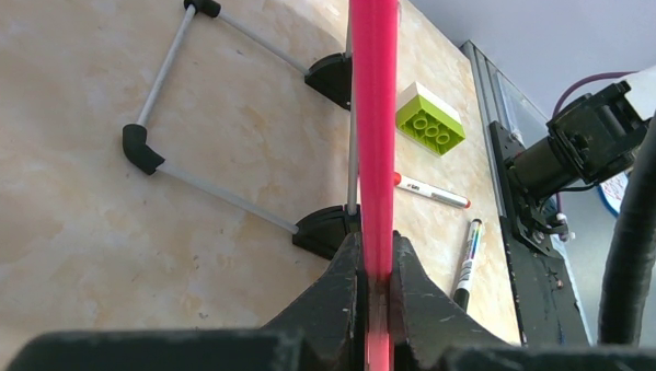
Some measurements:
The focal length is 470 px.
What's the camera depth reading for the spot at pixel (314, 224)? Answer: 0.272 m
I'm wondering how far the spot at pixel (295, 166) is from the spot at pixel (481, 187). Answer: 0.260 m
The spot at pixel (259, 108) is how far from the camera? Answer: 0.319 m
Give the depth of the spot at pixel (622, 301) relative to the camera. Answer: 0.087 m
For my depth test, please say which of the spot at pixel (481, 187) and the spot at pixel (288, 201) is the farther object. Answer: the spot at pixel (481, 187)
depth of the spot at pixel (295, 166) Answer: 0.311 m
